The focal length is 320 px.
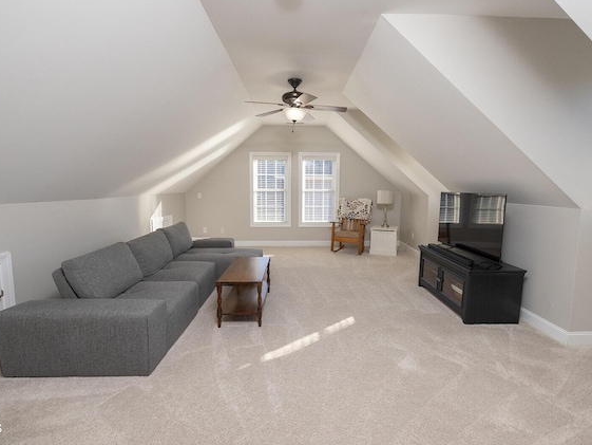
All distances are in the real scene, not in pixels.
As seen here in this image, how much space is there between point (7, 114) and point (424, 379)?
3.11m

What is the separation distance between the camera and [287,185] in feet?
24.0

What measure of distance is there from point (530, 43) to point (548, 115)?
1.85 feet

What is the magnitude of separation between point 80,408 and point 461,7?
3.67m

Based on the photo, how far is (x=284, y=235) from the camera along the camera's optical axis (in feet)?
24.3

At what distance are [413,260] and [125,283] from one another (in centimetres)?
489

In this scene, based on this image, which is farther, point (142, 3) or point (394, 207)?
point (394, 207)

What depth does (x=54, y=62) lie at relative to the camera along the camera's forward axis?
1.71 meters

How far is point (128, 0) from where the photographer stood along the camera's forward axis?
5.70 ft

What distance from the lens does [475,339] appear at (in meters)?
2.87

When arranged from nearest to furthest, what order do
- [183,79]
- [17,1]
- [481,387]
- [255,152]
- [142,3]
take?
[17,1] → [142,3] → [481,387] → [183,79] → [255,152]

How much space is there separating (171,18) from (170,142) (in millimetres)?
1766

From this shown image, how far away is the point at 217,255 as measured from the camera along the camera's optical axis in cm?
458

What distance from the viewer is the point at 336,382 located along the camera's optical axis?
2244mm

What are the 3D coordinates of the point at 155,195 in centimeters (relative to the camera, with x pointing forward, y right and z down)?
(572, -250, -49)

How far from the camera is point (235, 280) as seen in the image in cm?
319

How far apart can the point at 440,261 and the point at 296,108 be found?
2523mm

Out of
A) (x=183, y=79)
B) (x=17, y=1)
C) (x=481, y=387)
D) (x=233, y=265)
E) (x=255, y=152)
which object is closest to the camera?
(x=17, y=1)

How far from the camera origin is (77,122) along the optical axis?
7.41ft

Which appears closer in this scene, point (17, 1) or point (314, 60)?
point (17, 1)

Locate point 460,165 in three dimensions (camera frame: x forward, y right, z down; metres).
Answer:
(3.53, 1.88, -0.65)

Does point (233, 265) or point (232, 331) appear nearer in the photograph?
point (232, 331)

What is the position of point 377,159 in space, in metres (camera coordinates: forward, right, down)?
(6.23, 1.62, -1.26)
